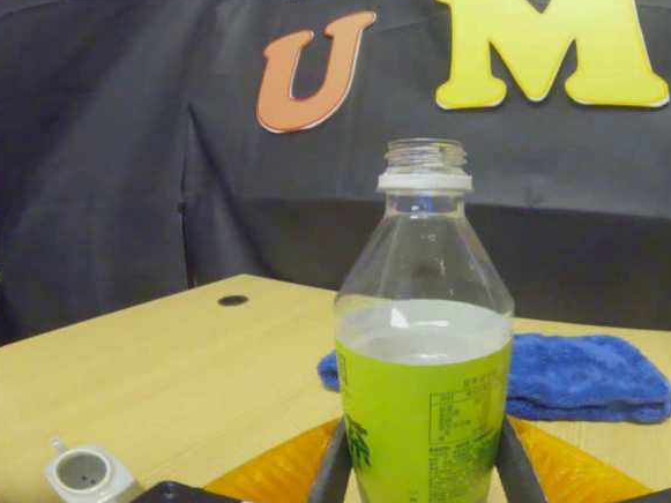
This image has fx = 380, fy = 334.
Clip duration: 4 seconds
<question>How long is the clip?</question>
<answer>4 seconds</answer>
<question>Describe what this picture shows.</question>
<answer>An open clear bottle with a green label is held upright by a gripper near a light wood table, with a blue cloth behind it and large letters on a dark backdrop.</answer>
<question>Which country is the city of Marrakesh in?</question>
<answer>Marrakesh is in Morocco.</answer>
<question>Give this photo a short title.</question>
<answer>Open Bottle in a Gripper</answer>
<question>Measure the point at column 582, row 497 to the wooden table at column 174, row 381, straight line.</question>
<answer>16.1 in.</answer>
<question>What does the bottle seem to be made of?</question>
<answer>The bottle seems to be made of clear plastic.</answer>
